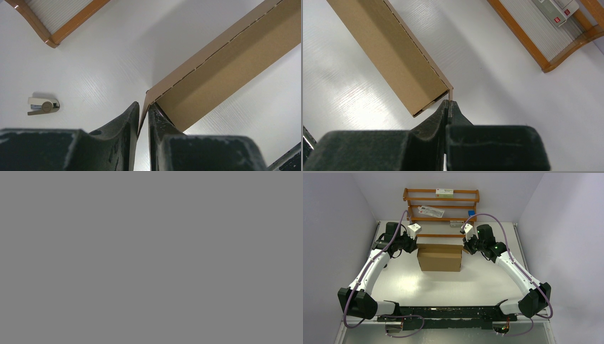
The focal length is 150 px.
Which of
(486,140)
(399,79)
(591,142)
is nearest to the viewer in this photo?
(486,140)

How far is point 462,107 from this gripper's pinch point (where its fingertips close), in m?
0.227

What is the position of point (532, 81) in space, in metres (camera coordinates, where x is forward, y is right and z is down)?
(0.399, 0.198, -0.009)

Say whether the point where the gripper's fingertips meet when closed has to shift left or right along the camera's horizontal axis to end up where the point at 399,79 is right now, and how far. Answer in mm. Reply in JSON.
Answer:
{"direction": "left", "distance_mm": 65}

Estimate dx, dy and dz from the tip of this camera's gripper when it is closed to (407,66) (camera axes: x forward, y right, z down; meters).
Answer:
(0.043, -0.055, -0.042)

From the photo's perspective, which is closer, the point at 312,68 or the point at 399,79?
the point at 399,79

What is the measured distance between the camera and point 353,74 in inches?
13.87

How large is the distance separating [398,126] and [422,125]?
30.0 centimetres

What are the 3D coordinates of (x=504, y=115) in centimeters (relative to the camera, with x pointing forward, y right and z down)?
(38.2, 12.1, 7.6)

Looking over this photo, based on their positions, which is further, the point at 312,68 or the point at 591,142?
the point at 591,142

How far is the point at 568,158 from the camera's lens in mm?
389

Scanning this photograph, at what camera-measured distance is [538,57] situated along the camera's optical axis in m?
0.386

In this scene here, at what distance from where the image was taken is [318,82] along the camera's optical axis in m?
0.342

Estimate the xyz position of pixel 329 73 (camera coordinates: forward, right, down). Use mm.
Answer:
(347, -289, -25)

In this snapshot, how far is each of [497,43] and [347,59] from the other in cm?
36.5

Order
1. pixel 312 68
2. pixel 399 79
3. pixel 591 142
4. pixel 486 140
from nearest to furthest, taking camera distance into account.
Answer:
pixel 486 140 < pixel 399 79 < pixel 312 68 < pixel 591 142

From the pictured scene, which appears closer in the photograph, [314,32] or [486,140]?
[486,140]

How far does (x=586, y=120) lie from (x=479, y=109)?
0.294 m

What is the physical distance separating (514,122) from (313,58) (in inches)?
19.53

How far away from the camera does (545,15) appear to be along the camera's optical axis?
16.13 inches

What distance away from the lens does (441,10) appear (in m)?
0.391

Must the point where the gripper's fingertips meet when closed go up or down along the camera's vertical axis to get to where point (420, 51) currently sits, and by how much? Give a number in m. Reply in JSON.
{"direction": "up", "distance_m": 0.061}

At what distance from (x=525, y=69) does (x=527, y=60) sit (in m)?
0.026

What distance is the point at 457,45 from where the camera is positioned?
38.6cm

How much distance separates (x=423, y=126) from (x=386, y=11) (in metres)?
0.175

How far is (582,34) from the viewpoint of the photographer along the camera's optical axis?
41.1 centimetres

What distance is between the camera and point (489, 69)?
38.9 centimetres
